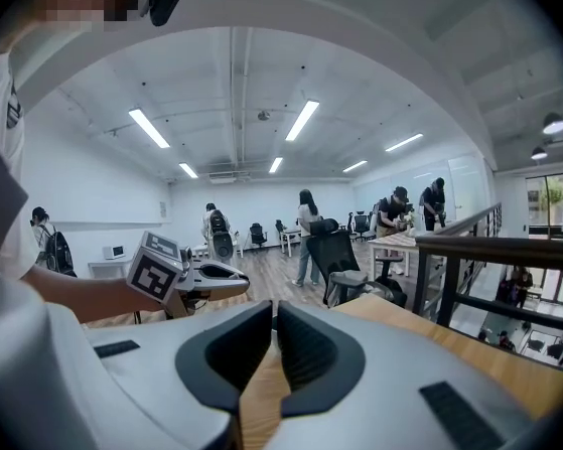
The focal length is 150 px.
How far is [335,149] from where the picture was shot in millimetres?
5034

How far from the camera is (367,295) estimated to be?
0.656m

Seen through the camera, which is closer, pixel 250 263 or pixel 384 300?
pixel 384 300

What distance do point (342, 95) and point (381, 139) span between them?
8.949 feet

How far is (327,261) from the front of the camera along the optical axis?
1346mm

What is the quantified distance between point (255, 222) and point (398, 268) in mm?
4612

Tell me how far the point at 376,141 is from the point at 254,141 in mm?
4117

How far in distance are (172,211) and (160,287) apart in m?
6.341

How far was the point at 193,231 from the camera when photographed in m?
5.208

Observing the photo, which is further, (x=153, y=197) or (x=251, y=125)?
(x=153, y=197)

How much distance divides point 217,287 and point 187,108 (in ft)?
11.273

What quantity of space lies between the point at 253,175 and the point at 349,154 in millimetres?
3920

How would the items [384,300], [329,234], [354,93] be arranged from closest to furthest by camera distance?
[384,300]
[329,234]
[354,93]

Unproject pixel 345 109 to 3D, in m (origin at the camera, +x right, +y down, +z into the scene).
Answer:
(1.540, -2.738, 2.915)

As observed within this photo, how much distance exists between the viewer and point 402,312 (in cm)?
45.7

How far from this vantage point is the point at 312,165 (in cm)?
570.0

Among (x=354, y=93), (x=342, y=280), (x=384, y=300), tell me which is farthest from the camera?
(x=354, y=93)

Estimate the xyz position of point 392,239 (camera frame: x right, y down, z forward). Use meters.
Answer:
(1.460, 0.187, 1.743)

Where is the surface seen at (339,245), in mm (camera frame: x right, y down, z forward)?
(592, 205, 1475)

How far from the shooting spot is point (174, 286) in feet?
0.556

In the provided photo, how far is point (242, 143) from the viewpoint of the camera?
386.5 centimetres

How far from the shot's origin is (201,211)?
5.230 metres

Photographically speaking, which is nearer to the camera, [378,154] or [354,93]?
[354,93]
